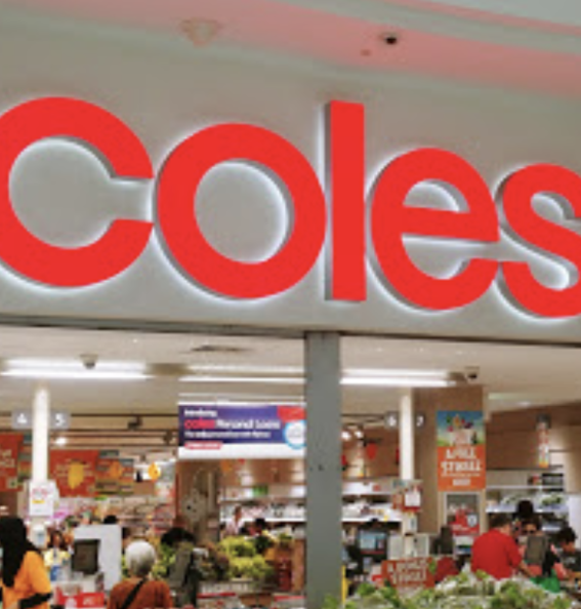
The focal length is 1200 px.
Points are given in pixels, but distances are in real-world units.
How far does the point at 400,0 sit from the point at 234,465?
18808 millimetres

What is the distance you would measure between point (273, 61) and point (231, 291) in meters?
1.44

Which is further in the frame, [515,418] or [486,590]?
[515,418]

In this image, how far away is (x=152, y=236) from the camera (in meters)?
6.77

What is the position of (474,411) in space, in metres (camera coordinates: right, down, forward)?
(2.34, 1.36, 15.16)

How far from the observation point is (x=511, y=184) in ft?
25.5

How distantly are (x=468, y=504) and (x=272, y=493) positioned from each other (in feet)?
32.1

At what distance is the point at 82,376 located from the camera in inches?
476

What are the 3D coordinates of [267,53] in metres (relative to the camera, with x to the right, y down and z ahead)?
(-0.13, -1.48, 7.14)

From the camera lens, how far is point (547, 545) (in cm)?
1205

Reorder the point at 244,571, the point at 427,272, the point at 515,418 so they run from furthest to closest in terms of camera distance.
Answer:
the point at 515,418 → the point at 244,571 → the point at 427,272

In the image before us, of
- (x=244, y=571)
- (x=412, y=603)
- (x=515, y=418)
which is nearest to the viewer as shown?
(x=412, y=603)

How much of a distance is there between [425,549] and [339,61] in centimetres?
676

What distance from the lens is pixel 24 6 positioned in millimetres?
6518

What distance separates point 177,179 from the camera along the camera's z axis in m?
6.81

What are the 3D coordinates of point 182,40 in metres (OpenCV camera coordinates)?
(-0.62, -1.52, 6.97)

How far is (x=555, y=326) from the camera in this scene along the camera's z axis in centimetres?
787

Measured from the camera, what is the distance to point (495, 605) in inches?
242

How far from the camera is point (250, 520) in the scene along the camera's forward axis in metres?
21.8

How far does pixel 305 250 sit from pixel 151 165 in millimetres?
1033

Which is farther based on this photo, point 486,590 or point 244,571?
point 244,571

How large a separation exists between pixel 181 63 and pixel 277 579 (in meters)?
6.65

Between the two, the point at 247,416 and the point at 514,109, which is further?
the point at 247,416
